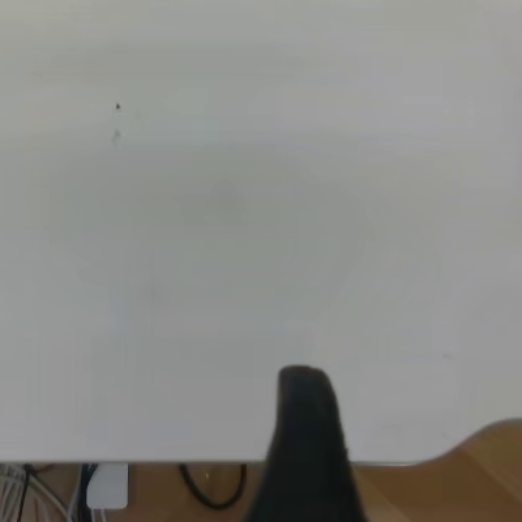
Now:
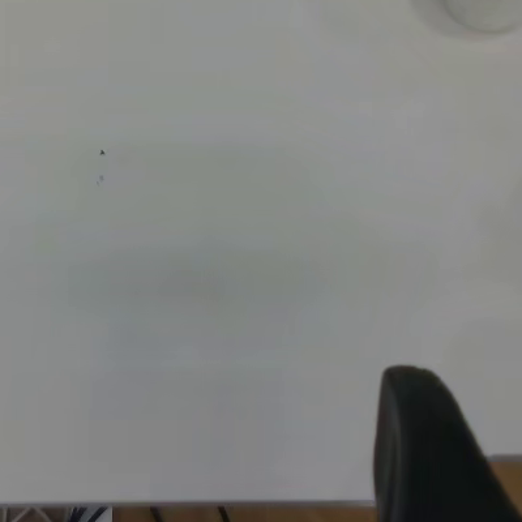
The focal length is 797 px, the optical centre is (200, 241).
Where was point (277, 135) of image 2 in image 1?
[298, 89]
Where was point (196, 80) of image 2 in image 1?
[215, 30]
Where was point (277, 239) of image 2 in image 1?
[297, 199]
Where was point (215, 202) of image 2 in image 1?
[235, 161]
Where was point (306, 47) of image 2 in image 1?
out of view
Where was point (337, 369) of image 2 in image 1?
[356, 332]
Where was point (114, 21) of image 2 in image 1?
out of view
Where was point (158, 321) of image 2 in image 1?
[178, 283]
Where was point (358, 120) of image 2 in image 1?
[382, 74]
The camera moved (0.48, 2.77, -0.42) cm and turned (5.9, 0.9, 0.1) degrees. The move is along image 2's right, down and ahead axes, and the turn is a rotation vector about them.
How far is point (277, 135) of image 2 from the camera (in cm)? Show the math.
In image 1: (298, 89)
Lens distortion: small
With the camera's turn undone = (298, 89) rotated by (-5.9, -0.9, -0.1) degrees = (284, 173)
Parallax in y = 173 − 135 = 38 px
Pixels from centre = 173 − 241 = -68 px
Depth = (focal length × move down − pixels from centre × move ahead) / parallax = (797 × 2.77 − (-68) × (-0.42)) / 38 = (2207.69 − 28.56) / 38 = 2179.13 / 38 = 57.3 cm
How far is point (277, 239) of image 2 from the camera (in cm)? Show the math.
In image 1: (297, 199)
Lens distortion: small
With the camera's turn undone = (297, 199) rotated by (-5.9, -0.9, -0.1) degrees = (284, 281)
Parallax in y = 281 − 239 = 42 px
Pixels from centre = 281 − 241 = 40 px
Depth = (focal length × move down − pixels from centre × move ahead) / parallax = (797 × 2.77 − 40 × (-0.42)) / 42 = (2207.69 − (-16.8)) / 42 = 2224.49 / 42 = 53.0 cm
